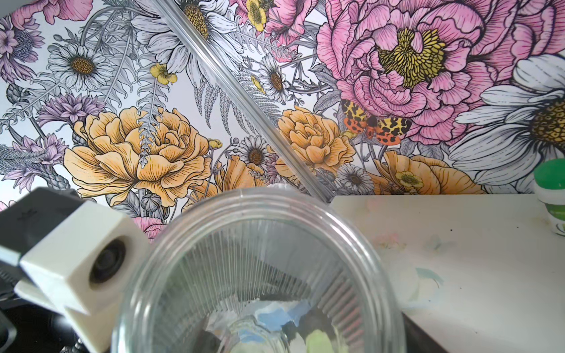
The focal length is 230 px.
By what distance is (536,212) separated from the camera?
1.252ft

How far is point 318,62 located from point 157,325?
1.725ft

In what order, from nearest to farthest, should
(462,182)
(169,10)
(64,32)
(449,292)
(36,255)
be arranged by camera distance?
(36,255), (449,292), (462,182), (64,32), (169,10)

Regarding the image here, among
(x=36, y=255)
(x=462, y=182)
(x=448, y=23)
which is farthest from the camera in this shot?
(x=462, y=182)

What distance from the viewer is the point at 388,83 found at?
0.44 meters

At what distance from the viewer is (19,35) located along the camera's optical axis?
522mm

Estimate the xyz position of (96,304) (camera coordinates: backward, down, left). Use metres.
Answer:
(-0.086, 0.049, 0.077)

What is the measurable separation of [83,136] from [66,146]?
0.04 m

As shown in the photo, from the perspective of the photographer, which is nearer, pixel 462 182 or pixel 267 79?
pixel 462 182

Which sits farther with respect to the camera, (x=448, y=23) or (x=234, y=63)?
(x=234, y=63)

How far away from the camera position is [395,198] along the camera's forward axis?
0.61 m

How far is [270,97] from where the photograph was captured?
2.257ft

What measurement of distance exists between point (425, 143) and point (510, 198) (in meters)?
0.16

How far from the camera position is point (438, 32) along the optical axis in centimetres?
35.0

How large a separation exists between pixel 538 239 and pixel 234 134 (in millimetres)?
710

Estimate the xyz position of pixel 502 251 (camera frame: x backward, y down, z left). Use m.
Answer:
(-0.373, 0.114, -0.356)

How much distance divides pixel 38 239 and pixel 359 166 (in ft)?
2.13

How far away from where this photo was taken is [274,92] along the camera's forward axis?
0.67 meters

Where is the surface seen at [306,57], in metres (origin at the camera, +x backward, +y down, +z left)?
(-0.518, -0.244, -0.050)

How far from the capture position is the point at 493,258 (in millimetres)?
373

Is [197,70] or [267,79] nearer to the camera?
[267,79]

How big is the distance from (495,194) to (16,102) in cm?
105.2

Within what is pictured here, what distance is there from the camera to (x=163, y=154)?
2.107 feet
